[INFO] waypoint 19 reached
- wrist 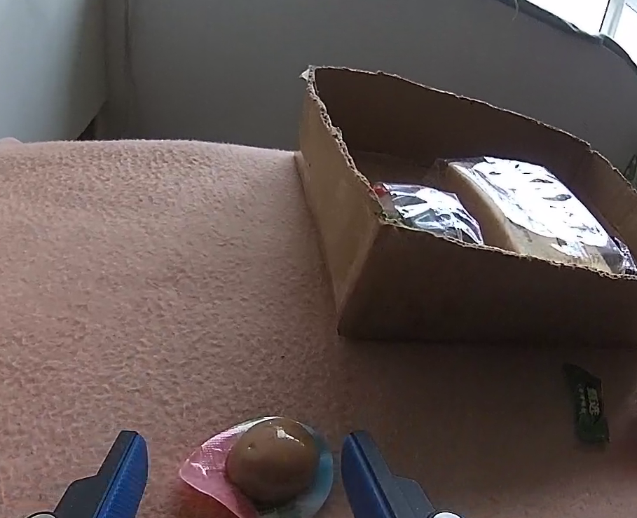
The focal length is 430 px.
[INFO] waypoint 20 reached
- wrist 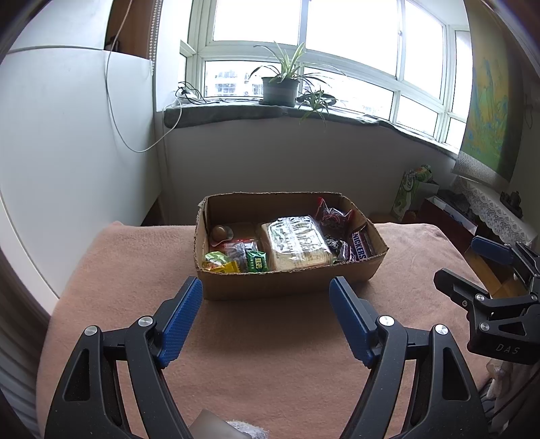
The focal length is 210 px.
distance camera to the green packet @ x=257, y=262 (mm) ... 262
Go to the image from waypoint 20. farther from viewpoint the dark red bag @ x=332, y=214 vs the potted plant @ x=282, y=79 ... potted plant
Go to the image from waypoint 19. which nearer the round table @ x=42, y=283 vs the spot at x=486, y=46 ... round table @ x=42, y=283
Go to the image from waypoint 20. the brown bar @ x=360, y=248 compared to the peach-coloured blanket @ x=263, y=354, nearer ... peach-coloured blanket
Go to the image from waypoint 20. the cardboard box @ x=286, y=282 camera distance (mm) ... 237
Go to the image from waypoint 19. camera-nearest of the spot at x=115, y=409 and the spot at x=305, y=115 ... spot at x=115, y=409
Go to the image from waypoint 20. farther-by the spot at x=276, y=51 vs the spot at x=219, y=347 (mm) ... 842
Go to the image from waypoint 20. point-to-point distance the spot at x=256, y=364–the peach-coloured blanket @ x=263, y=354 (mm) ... 15
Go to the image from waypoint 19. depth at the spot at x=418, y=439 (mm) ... 149
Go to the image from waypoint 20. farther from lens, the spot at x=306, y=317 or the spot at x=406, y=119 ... spot at x=406, y=119
